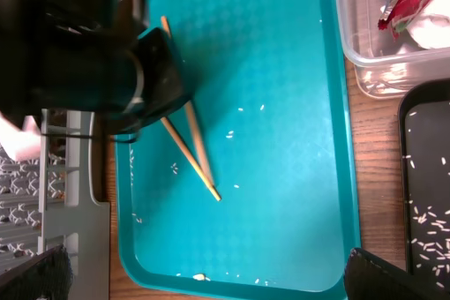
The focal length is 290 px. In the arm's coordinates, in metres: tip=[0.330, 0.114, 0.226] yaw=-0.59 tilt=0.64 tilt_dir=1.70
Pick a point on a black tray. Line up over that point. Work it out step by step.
Black tray: at (447, 126)
Spot straight below the gripper: (304, 199)
Gap right in the image ≈ 0.122 m
Gap up in the image ≈ 0.070 m
Image right, in the arm's axes = (cos(yaw), sin(yaw)) = (cos(-0.59), sin(-0.59)) = (0.831, -0.556)
Image up, in the arm's axes = (-sin(yaw), cos(yaw)) = (0.556, 0.831)
Move = gap right × image right + gap up × image up = 0.122 × (0.831, -0.556) + 0.070 × (0.556, 0.831) = (0.140, -0.010) m
New position = tip + move = (0.330, 0.114) + (0.140, -0.010) = (0.470, 0.104) m
Distance to move = √(0.140² + (-0.010)²) = 0.140 m
Lined up before moving (within 0.02 m)? 0.140 ≥ 0.02, so no
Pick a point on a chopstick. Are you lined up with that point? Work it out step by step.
Chopstick: at (190, 113)
Spot straight below the gripper: (304, 199)
Gap right in the image ≈ -0.139 m
Gap up in the image ≈ 0.103 m
Image right, in the arm's axes = (cos(yaw), sin(yaw)) = (cos(-0.59), sin(-0.59)) = (0.831, -0.556)
Image up, in the arm's axes = (-sin(yaw), cos(yaw)) = (0.556, 0.831)
Move = gap right × image right + gap up × image up = -0.139 × (0.831, -0.556) + 0.103 × (0.556, 0.831) = (-0.058, 0.163) m
New position = tip + move = (0.330, 0.114) + (-0.058, 0.163) = (0.272, 0.277) m
Distance to move = √((-0.058)² + 0.163²) = 0.173 m
Lined up (within 0.02 m)? 0.173 ≥ 0.02, so no
